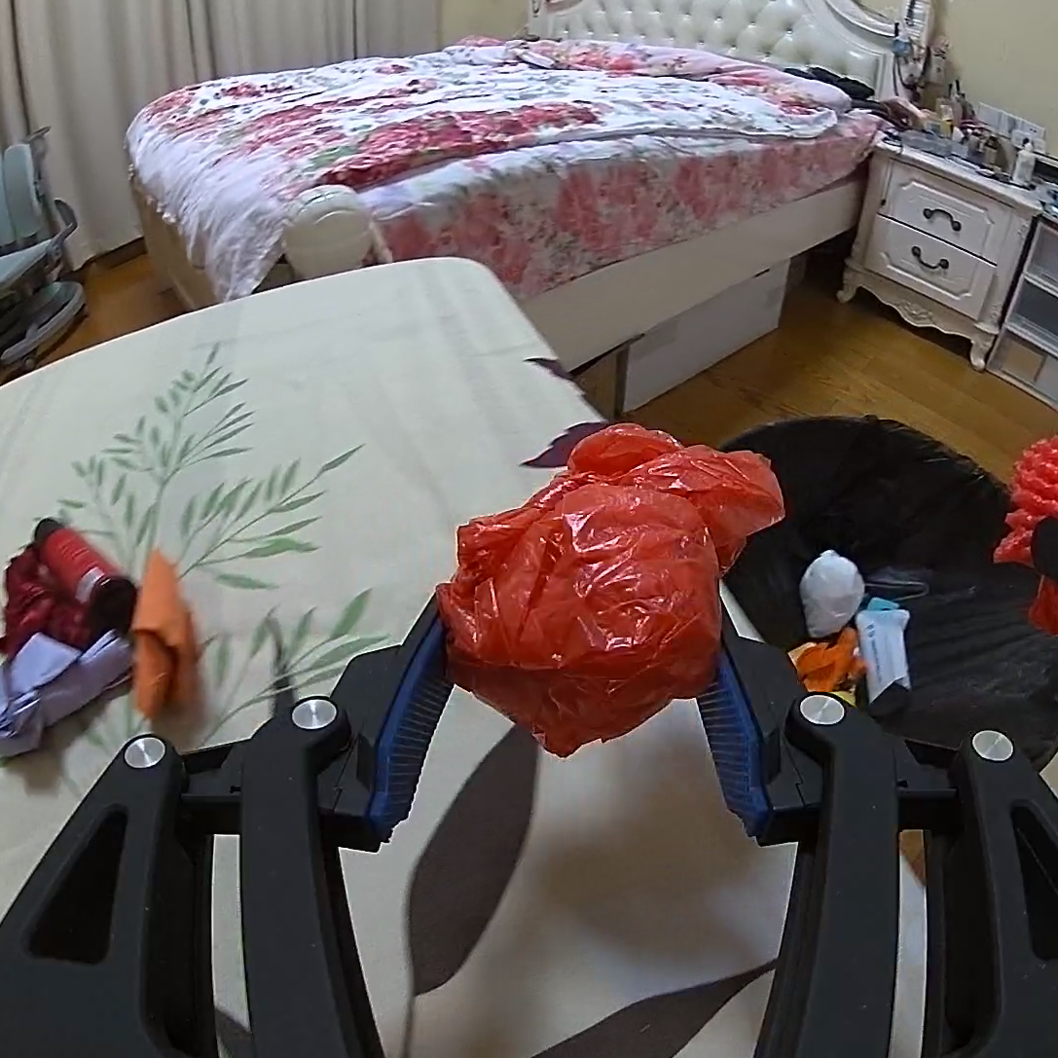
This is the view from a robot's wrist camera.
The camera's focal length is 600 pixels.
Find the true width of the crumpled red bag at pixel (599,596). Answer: 4.8 cm.
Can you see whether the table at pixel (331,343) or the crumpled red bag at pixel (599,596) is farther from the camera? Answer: The table.
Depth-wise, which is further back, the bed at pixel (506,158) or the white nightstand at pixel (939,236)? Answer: The white nightstand.
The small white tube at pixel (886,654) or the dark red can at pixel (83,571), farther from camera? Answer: The small white tube.
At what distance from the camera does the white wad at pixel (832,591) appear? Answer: 37.4 cm.
